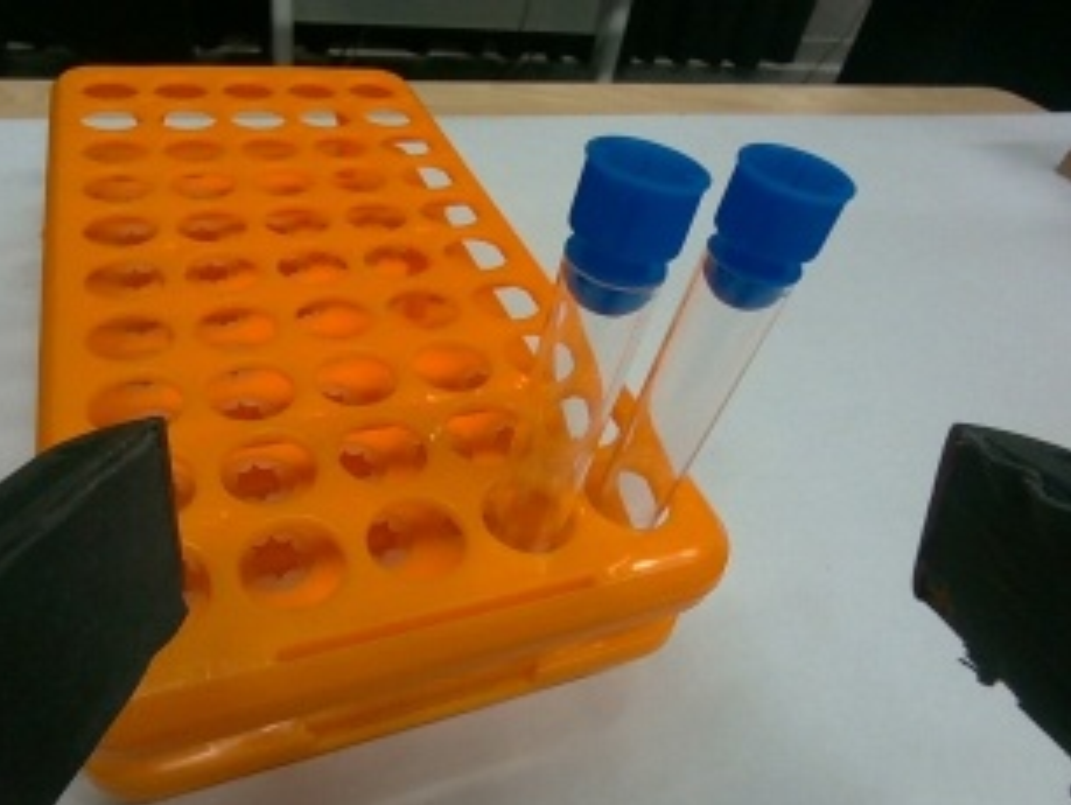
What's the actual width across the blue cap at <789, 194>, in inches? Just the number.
0.6
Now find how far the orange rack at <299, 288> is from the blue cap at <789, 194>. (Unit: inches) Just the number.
4.9
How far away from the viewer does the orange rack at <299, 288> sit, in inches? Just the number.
7.5
